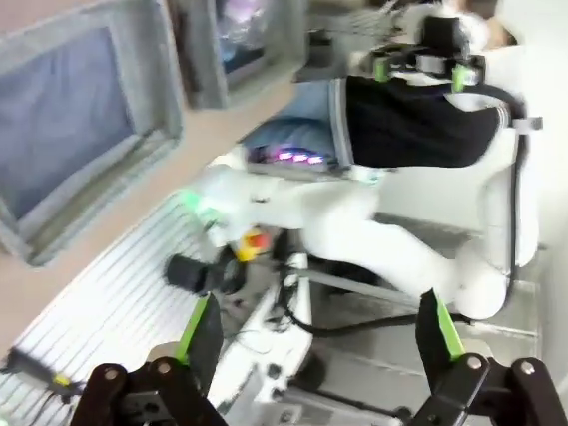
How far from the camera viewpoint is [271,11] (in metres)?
0.67

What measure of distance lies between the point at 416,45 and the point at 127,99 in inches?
15.49

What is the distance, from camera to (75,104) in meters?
0.38

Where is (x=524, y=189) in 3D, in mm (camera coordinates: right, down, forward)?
(422, -41, 539)

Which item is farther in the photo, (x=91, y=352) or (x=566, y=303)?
(x=566, y=303)

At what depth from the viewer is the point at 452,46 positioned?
39.1 cm

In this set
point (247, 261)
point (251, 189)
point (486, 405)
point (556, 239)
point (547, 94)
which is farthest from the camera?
point (556, 239)

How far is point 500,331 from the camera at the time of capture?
2.69 metres

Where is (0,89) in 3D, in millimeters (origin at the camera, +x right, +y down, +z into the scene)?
(-299, -128, 279)

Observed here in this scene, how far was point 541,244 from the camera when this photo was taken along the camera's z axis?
3.17 metres

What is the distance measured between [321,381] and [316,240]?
7.300 ft

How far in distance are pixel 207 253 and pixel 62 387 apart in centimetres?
49.6

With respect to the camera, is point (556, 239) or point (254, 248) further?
point (556, 239)

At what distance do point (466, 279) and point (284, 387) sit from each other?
102.2 cm

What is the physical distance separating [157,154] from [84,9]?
0.21m

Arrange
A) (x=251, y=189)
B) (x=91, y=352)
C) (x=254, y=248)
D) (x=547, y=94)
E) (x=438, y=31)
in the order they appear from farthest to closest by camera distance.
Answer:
(x=547, y=94) → (x=254, y=248) → (x=251, y=189) → (x=91, y=352) → (x=438, y=31)

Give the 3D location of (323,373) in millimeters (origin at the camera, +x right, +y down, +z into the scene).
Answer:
(320, 1325, 2777)

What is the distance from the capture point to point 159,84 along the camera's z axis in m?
0.44

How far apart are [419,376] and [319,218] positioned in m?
2.50

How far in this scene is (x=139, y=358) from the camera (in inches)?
29.91

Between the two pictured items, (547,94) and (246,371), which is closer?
(246,371)

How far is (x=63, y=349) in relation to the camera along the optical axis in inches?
22.17

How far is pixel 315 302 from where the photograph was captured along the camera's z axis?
3365 millimetres
